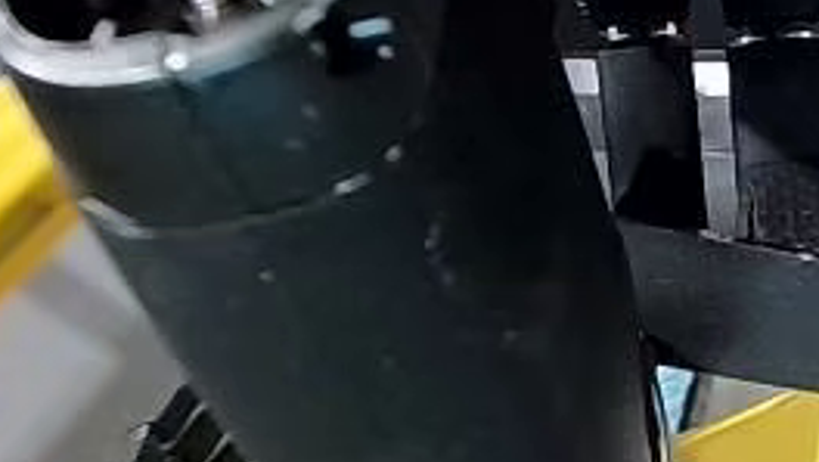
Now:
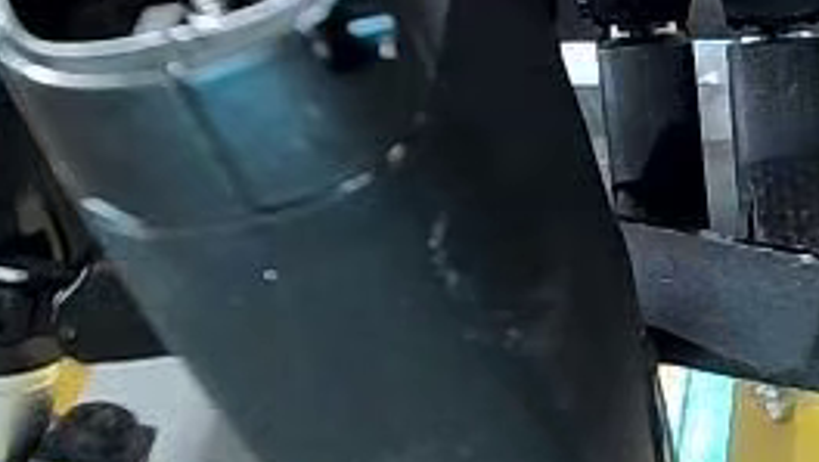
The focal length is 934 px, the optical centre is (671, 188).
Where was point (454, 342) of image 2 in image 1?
on the gripper
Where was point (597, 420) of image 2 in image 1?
on the gripper
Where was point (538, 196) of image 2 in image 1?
on the gripper
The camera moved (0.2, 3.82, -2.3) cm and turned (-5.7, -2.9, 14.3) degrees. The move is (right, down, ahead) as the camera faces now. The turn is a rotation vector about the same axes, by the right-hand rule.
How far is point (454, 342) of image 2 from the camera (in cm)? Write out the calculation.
Match in image 1: it moves with the camera, so can't triangulate
Depth ≈ 6.6 cm
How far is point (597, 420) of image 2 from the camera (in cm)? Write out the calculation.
Match in image 1: it moves with the camera, so can't triangulate
Depth ≈ 7.7 cm
